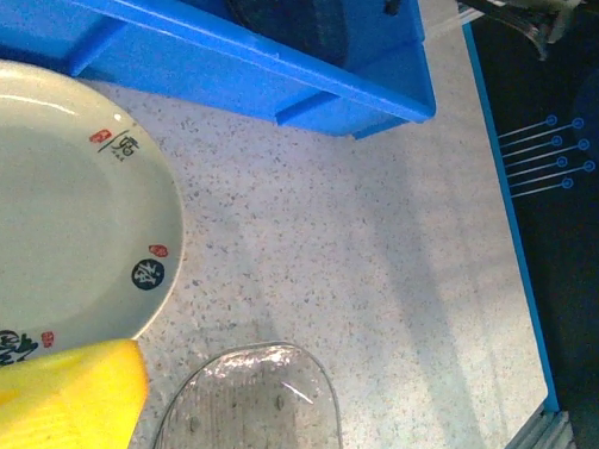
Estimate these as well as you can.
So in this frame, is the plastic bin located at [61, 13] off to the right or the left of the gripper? left
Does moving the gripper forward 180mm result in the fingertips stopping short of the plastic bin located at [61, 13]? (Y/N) N
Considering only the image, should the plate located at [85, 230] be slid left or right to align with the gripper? right
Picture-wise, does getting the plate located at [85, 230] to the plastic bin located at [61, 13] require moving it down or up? up
